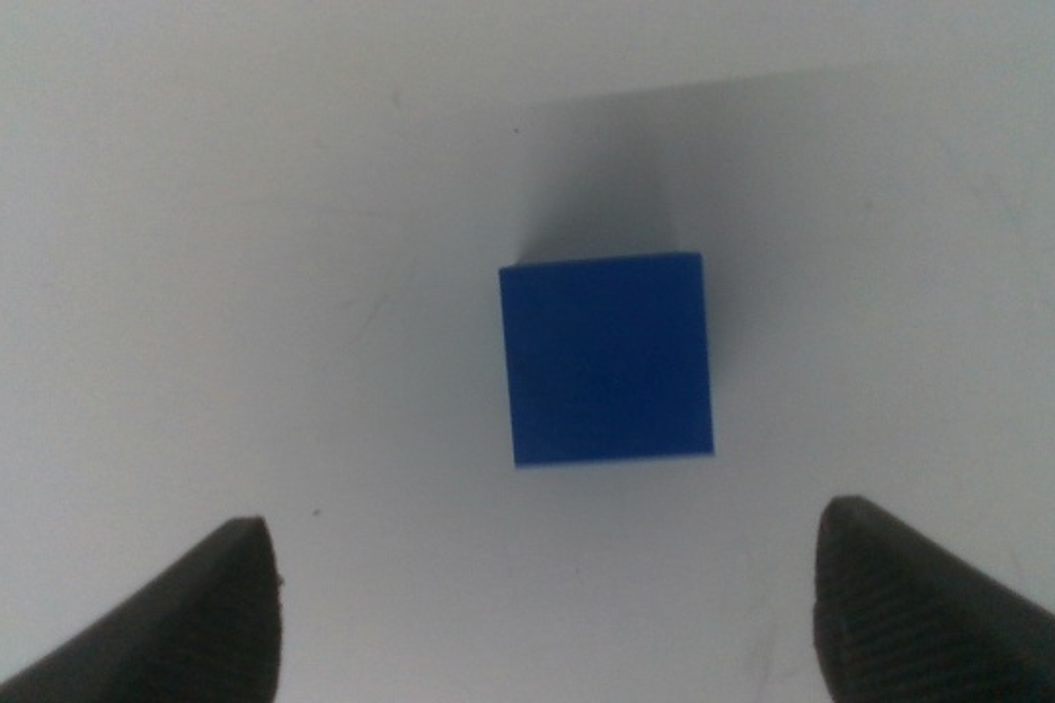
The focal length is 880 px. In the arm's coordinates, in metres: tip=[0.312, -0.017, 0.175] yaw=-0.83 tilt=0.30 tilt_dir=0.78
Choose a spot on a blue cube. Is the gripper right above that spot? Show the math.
Blue cube: at (608, 362)
Where the gripper would land: (550, 468)
Offset right in the picture ≈ 0.014 m
Offset up in the picture ≈ 0.024 m
Picture right, in the arm's axes = (cos(yaw), sin(yaw)) = (cos(-0.83), sin(-0.83)) = (0.675, -0.738)
Picture up, in the arm's axes = (-sin(yaw), cos(yaw)) = (0.738, 0.675)
Move = offset right * picture right + offset up * picture up = 0.014 * (0.675, -0.738) + 0.024 * (0.738, 0.675) = (0.027, 0.006) m
New position = tip + move = (0.312, -0.017) + (0.027, 0.006) = (0.339, -0.011) m
Length of the move = sqrt(0.027^2 + 0.006^2) = 0.028 m
Lined up (within 0.02 m)? 0.028 >= 0.02, so no
